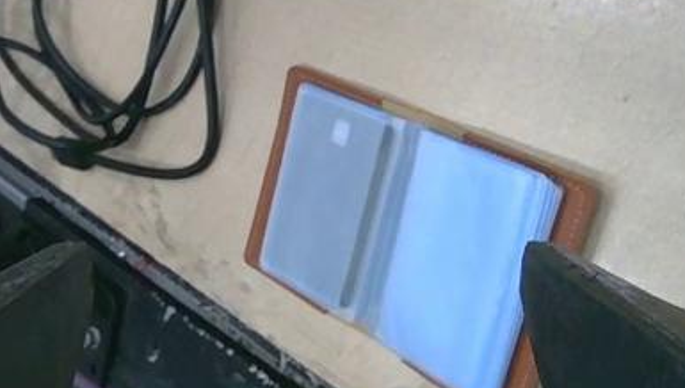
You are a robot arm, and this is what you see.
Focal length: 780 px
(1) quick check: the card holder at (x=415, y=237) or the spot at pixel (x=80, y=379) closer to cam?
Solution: card holder at (x=415, y=237)
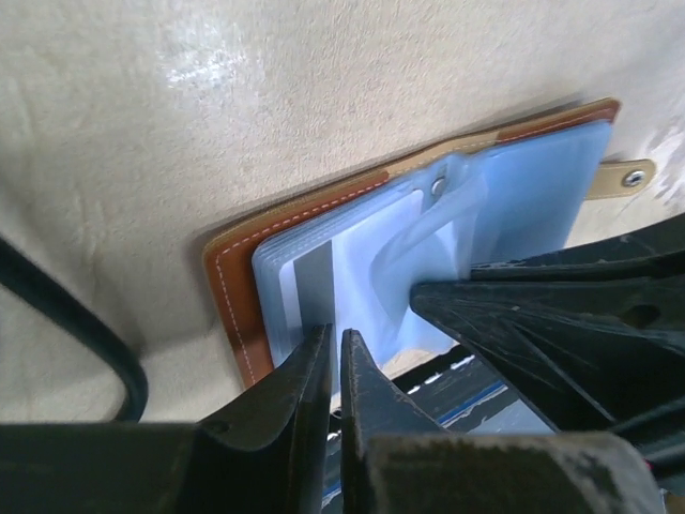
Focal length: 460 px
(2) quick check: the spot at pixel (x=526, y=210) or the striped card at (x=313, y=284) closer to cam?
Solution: striped card at (x=313, y=284)
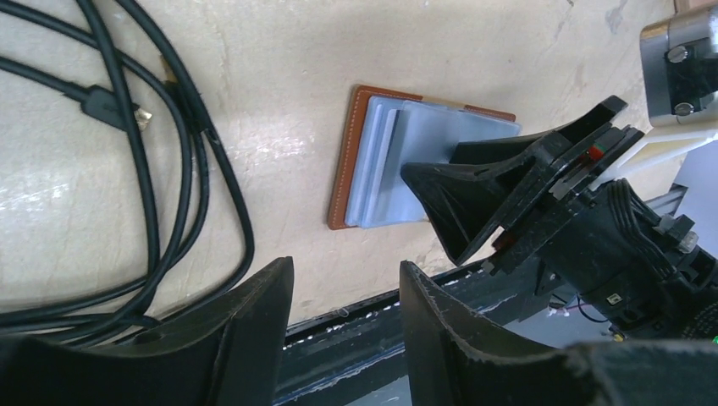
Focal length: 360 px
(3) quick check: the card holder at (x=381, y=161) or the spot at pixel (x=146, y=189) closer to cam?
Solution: spot at pixel (x=146, y=189)
